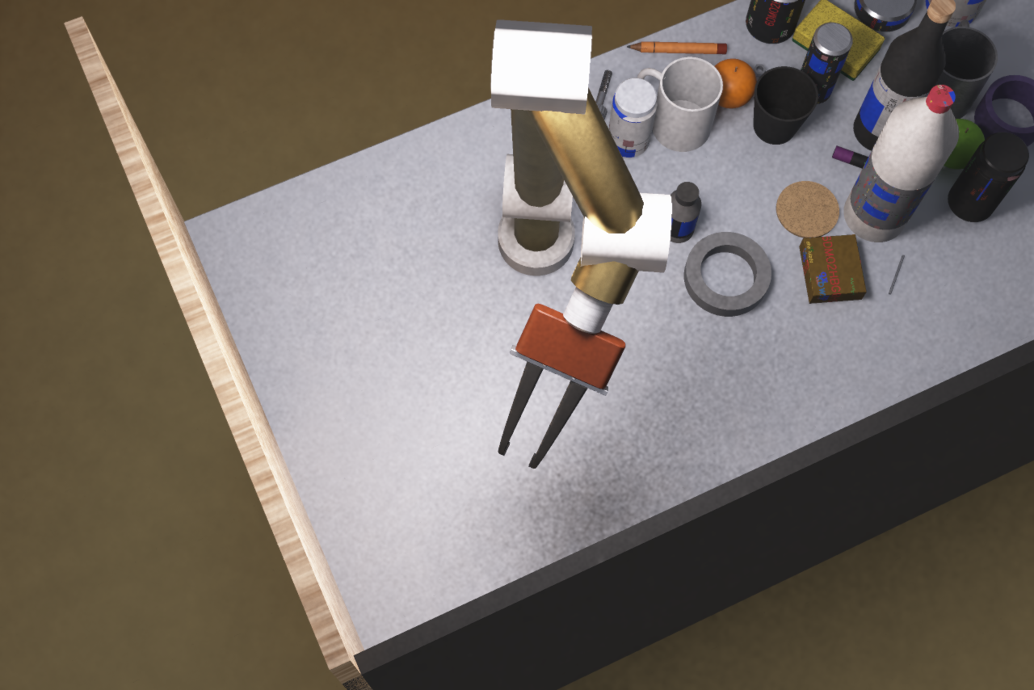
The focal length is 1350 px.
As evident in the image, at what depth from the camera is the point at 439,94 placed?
105.74 inches

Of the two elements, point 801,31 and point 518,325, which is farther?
point 801,31

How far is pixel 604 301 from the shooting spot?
1392mm

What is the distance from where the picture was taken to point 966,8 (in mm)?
1948

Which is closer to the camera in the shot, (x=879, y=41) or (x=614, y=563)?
(x=614, y=563)

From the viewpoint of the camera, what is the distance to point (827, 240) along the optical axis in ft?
6.040

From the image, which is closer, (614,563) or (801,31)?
(614,563)

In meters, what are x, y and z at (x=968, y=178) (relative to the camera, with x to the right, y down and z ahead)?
(0.603, -0.221, 1.807)

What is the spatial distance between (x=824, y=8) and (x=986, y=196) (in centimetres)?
38.0

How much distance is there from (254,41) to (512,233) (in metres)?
1.133

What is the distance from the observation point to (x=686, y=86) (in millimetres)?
1912

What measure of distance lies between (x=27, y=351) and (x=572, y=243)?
1.181 m

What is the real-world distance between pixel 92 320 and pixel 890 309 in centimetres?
145.6

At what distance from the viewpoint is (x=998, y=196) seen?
5.931 ft

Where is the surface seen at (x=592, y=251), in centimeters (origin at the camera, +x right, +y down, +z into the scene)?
(7.6, -9.4, 136.6)

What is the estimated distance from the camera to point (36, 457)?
2.413m

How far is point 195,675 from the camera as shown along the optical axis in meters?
2.279
